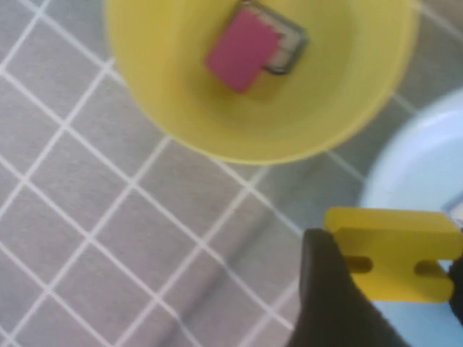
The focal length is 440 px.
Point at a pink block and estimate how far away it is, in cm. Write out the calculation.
Location: (242, 50)
Edge pixels: (221, 79), (263, 23)
Apparent size = √((263 − 221)² + (79 − 23)²) = 70 px
True size ≈ 3.1 cm
Distance from the camera = focal length × true size / apparent size = 440 × 3.1 / 70 = 19.5 cm
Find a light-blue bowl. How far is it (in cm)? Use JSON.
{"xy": [419, 160], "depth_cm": 19.9}
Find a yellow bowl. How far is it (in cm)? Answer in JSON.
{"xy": [260, 108], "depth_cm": 21.2}
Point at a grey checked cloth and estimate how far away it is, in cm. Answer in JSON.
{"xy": [109, 217], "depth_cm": 23.3}
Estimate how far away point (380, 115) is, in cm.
20.3
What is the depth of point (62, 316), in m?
0.240
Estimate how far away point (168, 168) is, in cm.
22.5
